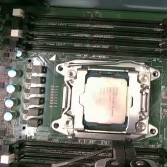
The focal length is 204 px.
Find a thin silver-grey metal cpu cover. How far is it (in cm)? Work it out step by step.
Pixel: (144, 98)
Opposite edges: (63, 98), (149, 102)
Size in the image = sqrt((149 - 63)**2 + (102 - 98)**2) = 86 px
Actual size ~ 8.3 cm
Depth = focal length * actual size / size in the image = 204 * 8.3 / 86 = 19.7 cm
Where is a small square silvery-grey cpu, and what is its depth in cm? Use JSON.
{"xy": [108, 99], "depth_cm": 19.1}
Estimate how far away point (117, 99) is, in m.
0.192
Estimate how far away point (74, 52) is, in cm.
20.2
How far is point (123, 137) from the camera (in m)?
0.193
